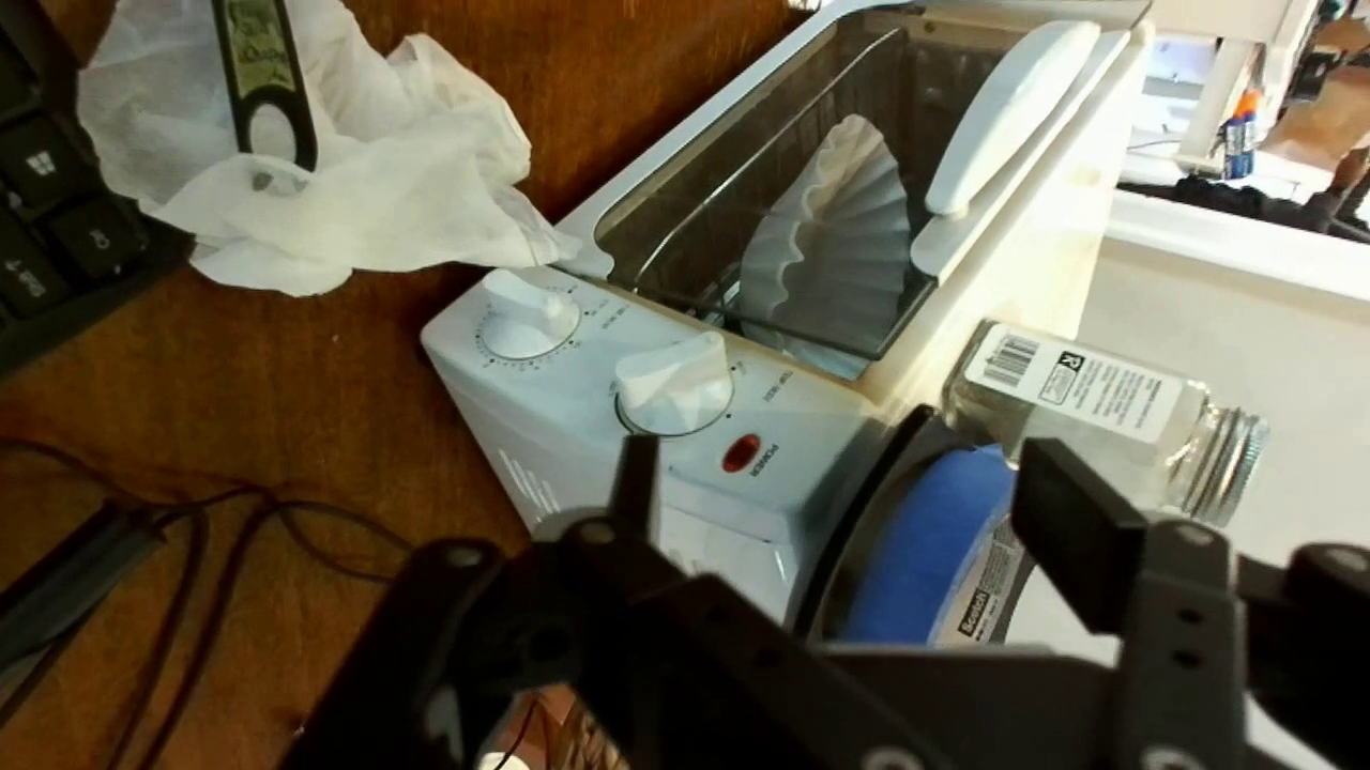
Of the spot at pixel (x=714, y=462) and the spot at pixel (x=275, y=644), the spot at pixel (x=275, y=644) is lower.
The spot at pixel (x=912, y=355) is 193 mm above the table.
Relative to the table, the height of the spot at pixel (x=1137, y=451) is 266 mm.
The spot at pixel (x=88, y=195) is 18 mm above the table.
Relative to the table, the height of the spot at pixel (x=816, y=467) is 193 mm.
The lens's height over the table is 282 mm.
